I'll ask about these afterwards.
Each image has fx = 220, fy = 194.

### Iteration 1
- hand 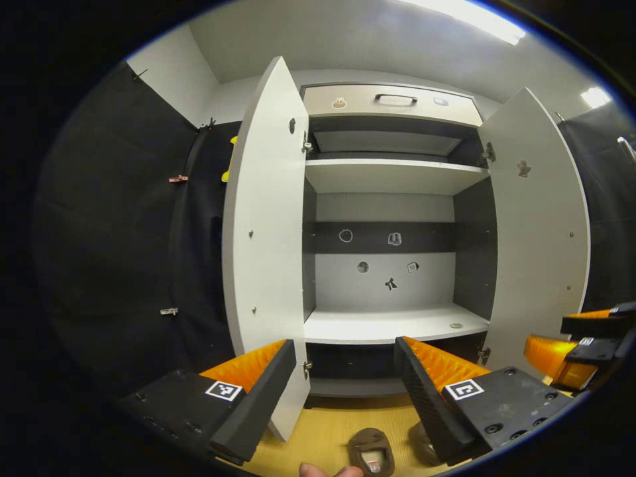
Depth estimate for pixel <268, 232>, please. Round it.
Roughly 29 cm from the viewpoint.


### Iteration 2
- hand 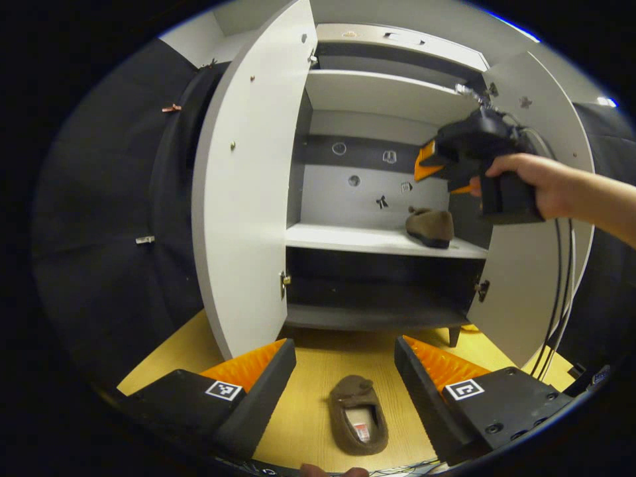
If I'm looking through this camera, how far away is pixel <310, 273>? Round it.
Roughly 69 cm.


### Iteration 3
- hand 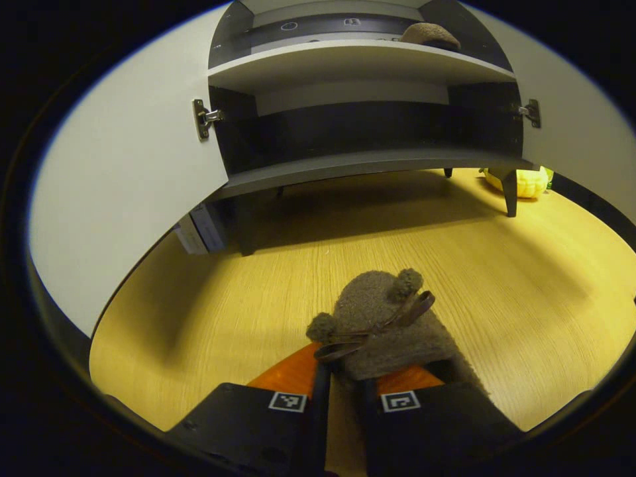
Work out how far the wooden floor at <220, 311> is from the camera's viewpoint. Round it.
Close to 24 cm.

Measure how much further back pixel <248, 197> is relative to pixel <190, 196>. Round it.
14 cm, approximately.

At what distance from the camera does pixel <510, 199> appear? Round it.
Estimated at 25 cm.


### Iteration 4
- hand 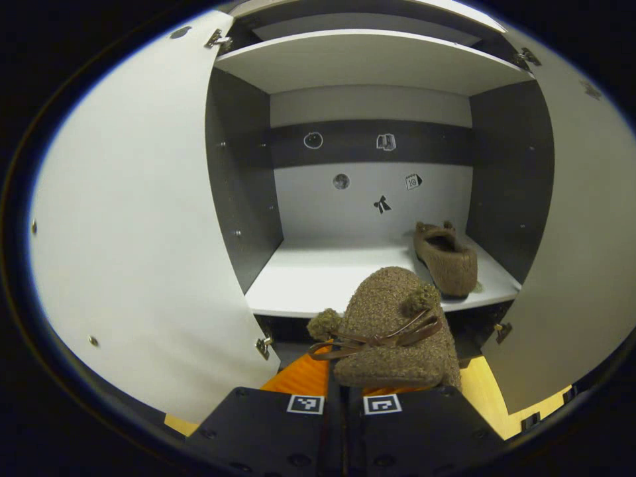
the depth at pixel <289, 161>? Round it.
It's 47 cm away.

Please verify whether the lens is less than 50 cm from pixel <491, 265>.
Yes.

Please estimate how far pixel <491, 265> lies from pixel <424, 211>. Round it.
I get 23 cm.

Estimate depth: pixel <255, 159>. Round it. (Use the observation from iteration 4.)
Looks like 38 cm.

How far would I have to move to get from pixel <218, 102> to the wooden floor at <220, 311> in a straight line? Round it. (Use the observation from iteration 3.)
It's about 33 cm.

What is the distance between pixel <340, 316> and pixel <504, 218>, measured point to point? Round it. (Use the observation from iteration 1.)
I'd say 54 cm.

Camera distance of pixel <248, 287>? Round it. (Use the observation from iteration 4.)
The camera is 35 cm from pixel <248, 287>.

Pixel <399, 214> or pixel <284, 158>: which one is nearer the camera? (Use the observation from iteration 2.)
Pixel <284, 158>.

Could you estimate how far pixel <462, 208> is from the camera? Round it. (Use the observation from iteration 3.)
I'd estimate 32 cm.

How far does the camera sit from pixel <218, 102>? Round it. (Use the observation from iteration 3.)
Its depth is about 22 cm.

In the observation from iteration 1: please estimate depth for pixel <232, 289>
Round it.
I'd estimate 20 cm.

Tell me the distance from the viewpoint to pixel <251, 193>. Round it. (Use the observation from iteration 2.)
Around 25 cm.

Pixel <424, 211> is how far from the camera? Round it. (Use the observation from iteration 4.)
Pixel <424, 211> sits about 48 cm away.

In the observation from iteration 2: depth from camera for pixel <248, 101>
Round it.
18 cm, roughly.

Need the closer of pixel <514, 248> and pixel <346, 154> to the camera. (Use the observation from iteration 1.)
Pixel <514, 248> is the nearer one.

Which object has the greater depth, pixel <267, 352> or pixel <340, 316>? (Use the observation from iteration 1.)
Probably pixel <340, 316>.

